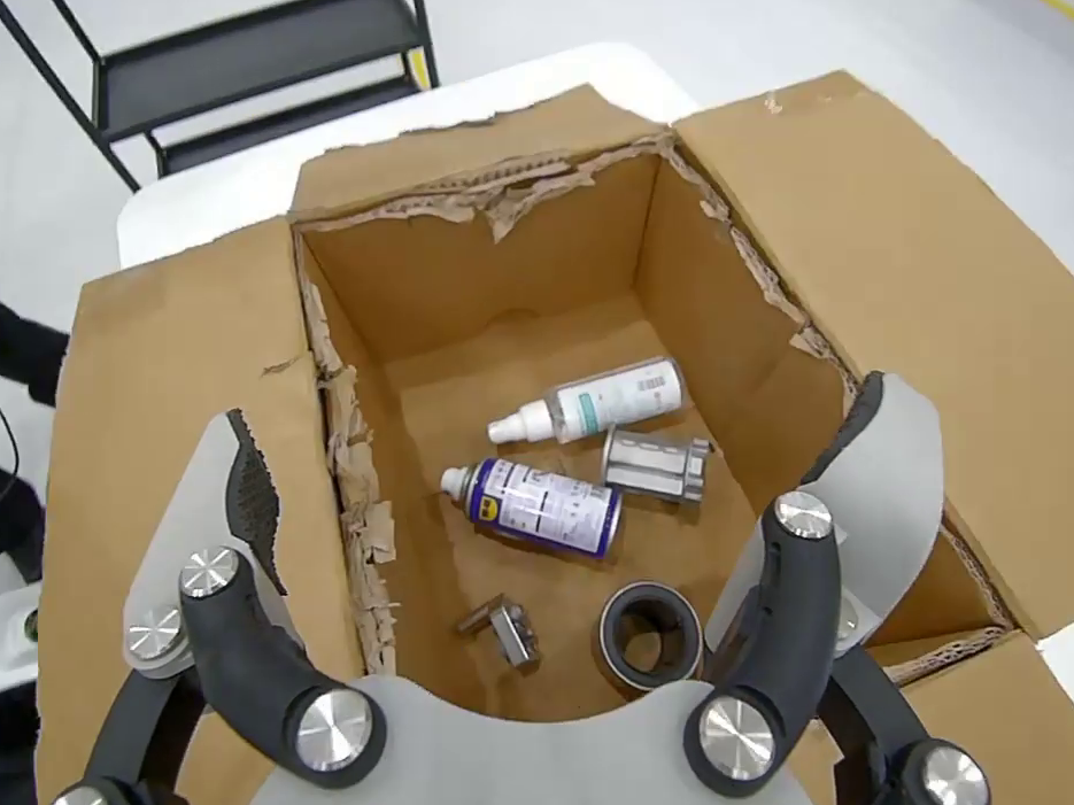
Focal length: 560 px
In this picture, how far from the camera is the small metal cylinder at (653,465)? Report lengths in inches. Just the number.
14.0

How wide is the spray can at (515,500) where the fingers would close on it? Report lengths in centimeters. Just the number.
4.1

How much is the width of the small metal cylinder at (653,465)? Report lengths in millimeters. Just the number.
36

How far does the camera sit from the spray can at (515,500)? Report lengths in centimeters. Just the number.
34.1

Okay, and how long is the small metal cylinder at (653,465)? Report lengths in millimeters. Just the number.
66

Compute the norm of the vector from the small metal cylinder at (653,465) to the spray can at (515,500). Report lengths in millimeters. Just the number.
89

